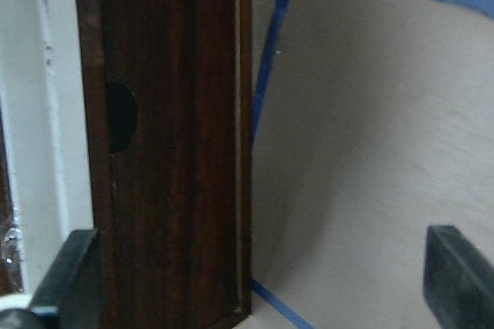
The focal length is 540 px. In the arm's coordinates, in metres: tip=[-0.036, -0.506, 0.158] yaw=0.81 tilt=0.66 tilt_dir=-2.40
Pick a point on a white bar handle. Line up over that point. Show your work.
White bar handle: pixel (32, 6)
Going straight down, the gripper lands at: (436, 136)
Offset right in the picture ≈ -0.120 m
Offset up in the picture ≈ 0.069 m
Picture right, in the arm's axes = (cos(yaw), sin(yaw)) = (cos(0.81), sin(0.81)) = (0.689, 0.724)
Picture up, in the arm's axes = (-sin(yaw), cos(yaw)) = (-0.724, 0.689)
Move = offset right × picture right + offset up × picture up = -0.120 × (0.689, 0.724) + 0.069 × (-0.724, 0.689) = (-0.133, -0.039) m
Target = tip + move = (-0.036, -0.506) + (-0.133, -0.039) = (-0.169, -0.545) m
Distance to move = √((-0.133)² + (-0.039)²) = 0.139 m
Already lined up (within 0.02 m)? 0.139 ≥ 0.02, so no
